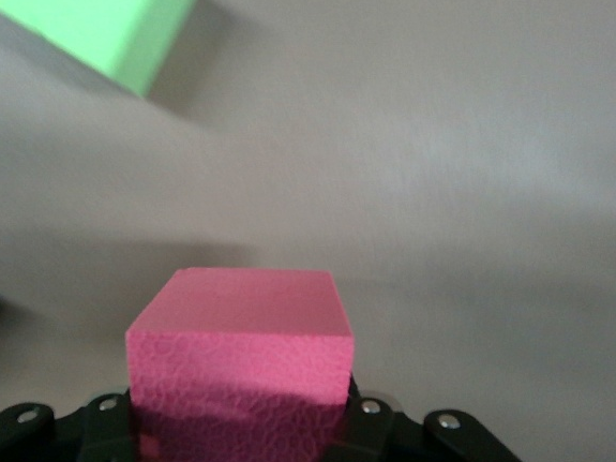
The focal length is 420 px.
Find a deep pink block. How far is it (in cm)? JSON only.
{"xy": [241, 353], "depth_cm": 10.6}
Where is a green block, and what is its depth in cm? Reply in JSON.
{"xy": [115, 14], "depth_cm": 15.1}
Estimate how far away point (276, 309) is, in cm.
12.3
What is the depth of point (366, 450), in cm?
9.0
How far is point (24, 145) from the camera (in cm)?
21.2
